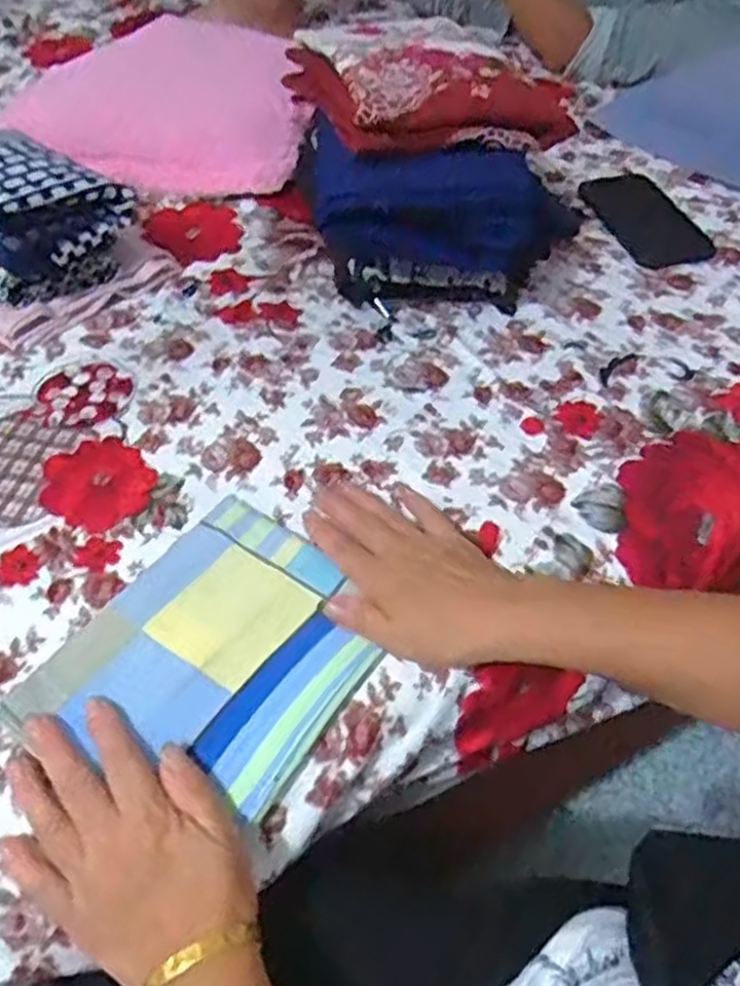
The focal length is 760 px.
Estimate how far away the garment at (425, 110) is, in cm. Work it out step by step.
Edges: (292, 97), (570, 97)
True size ≈ 23.2 cm
Apparent size = 570 - 292 = 278 px
Depth = focal length · true size / apparent size = 760 · 23.2 / 278 = 63.4 cm
